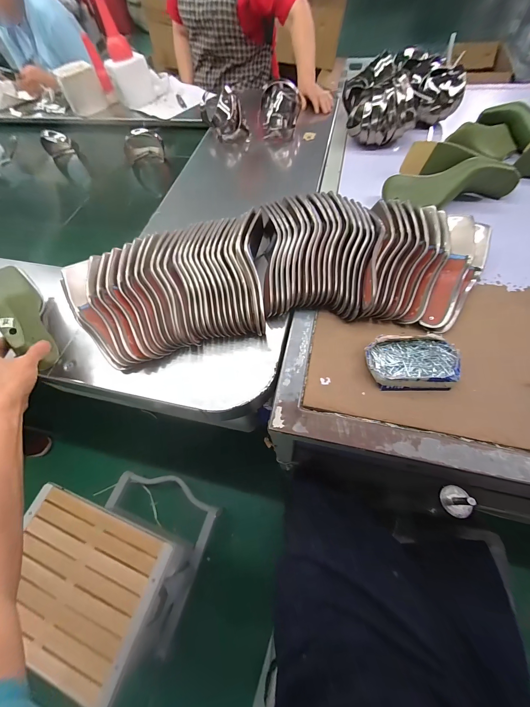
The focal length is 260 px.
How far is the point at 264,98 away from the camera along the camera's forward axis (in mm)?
720

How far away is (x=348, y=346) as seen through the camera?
434 millimetres

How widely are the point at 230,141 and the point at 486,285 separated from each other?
787 millimetres

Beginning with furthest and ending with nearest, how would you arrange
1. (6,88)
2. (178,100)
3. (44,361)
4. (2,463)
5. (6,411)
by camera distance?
(6,88) → (178,100) → (44,361) → (6,411) → (2,463)

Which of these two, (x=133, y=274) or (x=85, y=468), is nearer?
(x=133, y=274)

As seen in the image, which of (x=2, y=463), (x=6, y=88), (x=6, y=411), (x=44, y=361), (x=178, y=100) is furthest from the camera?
(x=6, y=88)

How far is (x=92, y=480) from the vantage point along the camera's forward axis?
3.706 ft

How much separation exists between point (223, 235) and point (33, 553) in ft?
2.671

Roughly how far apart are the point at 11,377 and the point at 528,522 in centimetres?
125.7

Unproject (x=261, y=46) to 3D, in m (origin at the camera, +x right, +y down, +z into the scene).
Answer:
(-0.015, -1.154, 0.981)

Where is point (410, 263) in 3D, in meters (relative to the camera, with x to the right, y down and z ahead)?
(0.247, -0.154, 0.445)

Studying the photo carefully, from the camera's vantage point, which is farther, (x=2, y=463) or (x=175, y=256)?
(x=175, y=256)

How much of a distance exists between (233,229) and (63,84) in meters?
0.955

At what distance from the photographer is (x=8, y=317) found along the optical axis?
0.409 metres

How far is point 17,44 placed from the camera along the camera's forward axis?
1.057 m

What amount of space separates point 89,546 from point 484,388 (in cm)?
90.8

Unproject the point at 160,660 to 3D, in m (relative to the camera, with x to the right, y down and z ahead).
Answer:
(-0.302, 0.884, 0.752)

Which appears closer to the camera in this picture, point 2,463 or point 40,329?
point 2,463

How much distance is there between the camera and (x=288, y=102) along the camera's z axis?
0.688m

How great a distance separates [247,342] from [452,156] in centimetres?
58.1

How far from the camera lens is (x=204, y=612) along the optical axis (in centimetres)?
85.2

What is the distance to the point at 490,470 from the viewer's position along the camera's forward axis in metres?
0.343

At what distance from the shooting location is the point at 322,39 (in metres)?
1.680
